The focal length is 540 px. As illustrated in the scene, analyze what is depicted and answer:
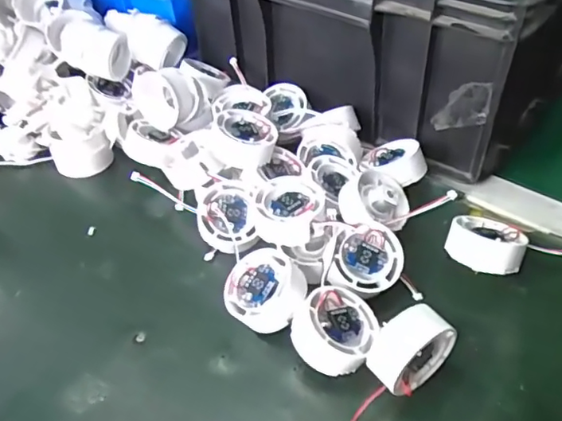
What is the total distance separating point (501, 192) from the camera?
1.539 ft

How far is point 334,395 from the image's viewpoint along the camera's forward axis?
0.346m

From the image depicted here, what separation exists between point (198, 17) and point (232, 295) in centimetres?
33.3

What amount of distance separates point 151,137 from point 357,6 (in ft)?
0.717

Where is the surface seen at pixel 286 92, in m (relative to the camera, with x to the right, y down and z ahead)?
(0.006, -0.117, 0.536)

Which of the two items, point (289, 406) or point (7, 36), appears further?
point (7, 36)

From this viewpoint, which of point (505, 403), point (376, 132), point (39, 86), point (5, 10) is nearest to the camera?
point (505, 403)

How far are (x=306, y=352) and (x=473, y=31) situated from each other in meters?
0.257

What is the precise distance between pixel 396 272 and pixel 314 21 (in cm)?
25.1

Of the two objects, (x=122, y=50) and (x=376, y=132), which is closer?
(x=376, y=132)

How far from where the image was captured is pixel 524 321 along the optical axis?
0.381 m

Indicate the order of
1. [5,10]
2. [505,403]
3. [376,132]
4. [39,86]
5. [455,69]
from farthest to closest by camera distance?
1. [5,10]
2. [39,86]
3. [376,132]
4. [455,69]
5. [505,403]

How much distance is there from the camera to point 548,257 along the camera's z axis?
1.349 feet

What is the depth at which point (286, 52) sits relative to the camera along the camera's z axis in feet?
1.795

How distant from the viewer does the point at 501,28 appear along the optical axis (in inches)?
14.82

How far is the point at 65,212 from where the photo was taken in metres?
0.507

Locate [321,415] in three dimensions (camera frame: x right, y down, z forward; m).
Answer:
(0.026, 0.128, 0.337)

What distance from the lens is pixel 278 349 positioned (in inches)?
14.86

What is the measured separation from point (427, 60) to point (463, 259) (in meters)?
0.158

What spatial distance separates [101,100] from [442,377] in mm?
426

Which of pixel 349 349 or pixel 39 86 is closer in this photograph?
pixel 349 349

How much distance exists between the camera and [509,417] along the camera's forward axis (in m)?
0.328

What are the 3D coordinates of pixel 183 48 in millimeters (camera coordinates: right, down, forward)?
(-109, -181, 607)
